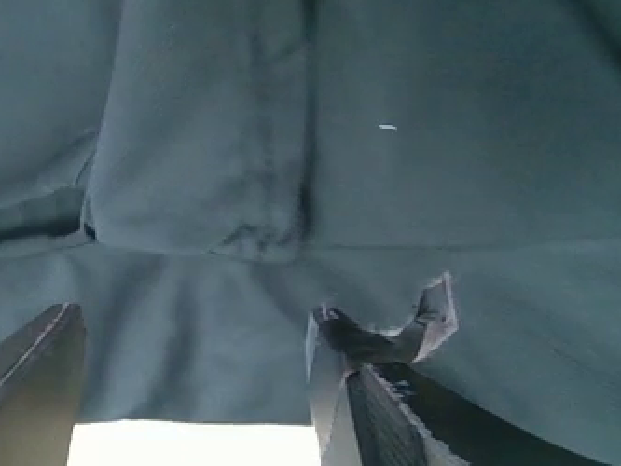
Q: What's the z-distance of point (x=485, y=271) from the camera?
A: I'd estimate 7.6 inches.
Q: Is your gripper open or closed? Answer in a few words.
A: Open, with the fingers apart
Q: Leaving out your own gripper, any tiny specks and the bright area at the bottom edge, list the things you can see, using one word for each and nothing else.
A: Cloth
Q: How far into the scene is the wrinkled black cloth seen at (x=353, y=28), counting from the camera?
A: The depth is 6.6 inches.
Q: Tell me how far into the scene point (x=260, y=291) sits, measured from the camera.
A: 8.9 inches, roughly.
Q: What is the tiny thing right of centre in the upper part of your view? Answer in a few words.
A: A small white fleck, maybe lint or thread
